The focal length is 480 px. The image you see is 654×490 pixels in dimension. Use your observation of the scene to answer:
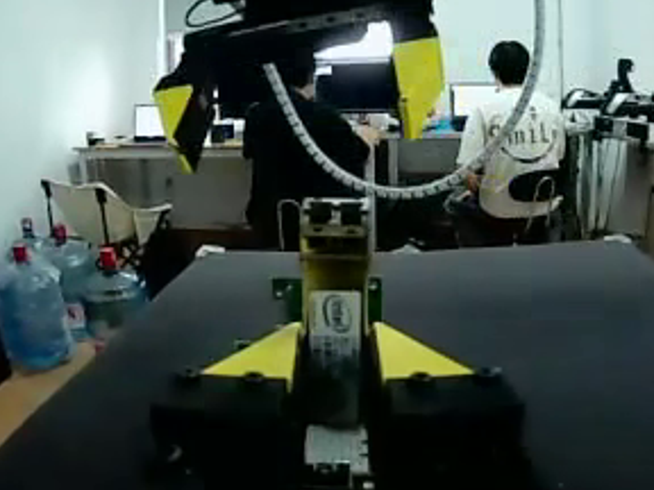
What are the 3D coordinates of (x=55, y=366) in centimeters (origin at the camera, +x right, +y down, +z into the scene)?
(-105.0, 52.7, 162.9)

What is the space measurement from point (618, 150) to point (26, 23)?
122.53 inches

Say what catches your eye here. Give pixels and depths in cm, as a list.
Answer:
- slim green-and-silver optical module (334,316): 11.8 cm

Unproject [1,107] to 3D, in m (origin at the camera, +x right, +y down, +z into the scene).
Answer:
(-1.567, -0.570, 1.827)

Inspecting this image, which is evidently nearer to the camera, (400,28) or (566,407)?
(400,28)

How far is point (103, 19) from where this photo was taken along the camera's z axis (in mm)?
2550

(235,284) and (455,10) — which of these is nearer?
(235,284)

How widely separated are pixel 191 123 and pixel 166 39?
10.699 feet

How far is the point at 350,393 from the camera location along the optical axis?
0.118m

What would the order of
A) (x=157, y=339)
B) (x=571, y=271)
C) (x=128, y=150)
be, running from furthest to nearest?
(x=128, y=150), (x=571, y=271), (x=157, y=339)

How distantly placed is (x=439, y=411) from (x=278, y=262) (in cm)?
64.8

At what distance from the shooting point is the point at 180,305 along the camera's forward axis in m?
0.578

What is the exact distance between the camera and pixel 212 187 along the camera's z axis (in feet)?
10.442

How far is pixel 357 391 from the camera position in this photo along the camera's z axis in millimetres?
117

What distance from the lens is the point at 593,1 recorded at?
252.0 centimetres

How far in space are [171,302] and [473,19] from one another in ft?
9.176

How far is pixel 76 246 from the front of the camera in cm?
187.3

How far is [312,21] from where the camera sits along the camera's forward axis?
0.234 m
